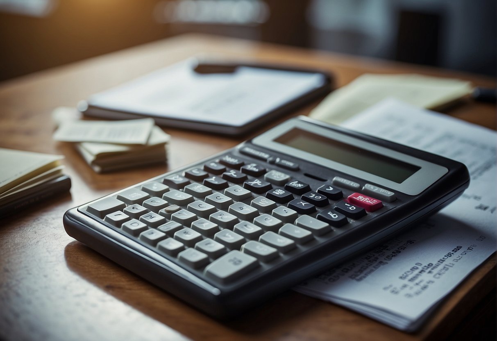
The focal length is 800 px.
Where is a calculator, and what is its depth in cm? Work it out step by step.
Position in the image: (266, 212)
Edge pixels: (75, 238), (466, 170)
Size in pixels = √((466 − 75)² + (238 − 170)²) = 397 px
Real size ≈ 18.6 cm
Depth = focal length × real size ÷ size in pixels = 800 × 18.6 ÷ 397 = 37.5 cm
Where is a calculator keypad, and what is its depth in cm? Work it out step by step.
Position in the image: (237, 215)
Edge pixels: (88, 212), (389, 208)
Size in pixels = √((389 − 88)² + (212 − 208)²) = 301 px
Real size ≈ 14.0 cm
Depth = focal length × real size ÷ size in pixels = 800 × 14.0 ÷ 301 = 37.2 cm
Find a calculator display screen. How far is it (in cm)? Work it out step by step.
Position in the image: (349, 155)
Edge pixels: (276, 138), (412, 174)
Size in pixels = √((412 − 276)² + (174 − 138)²) = 141 px
Real size ≈ 7.4 cm
Depth = focal length × real size ÷ size in pixels = 800 × 7.4 ÷ 141 = 42.0 cm
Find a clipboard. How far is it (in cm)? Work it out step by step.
Position in the image: (211, 95)
Edge pixels: (78, 105), (330, 87)
Size in pixels = √((330 − 78)² + (105 − 87)²) = 253 px
Real size ≈ 18.2 cm
Depth = focal length × real size ÷ size in pixels = 800 × 18.2 ÷ 253 = 57.5 cm
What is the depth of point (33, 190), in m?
0.420
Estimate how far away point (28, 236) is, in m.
0.392
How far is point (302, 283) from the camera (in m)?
0.356
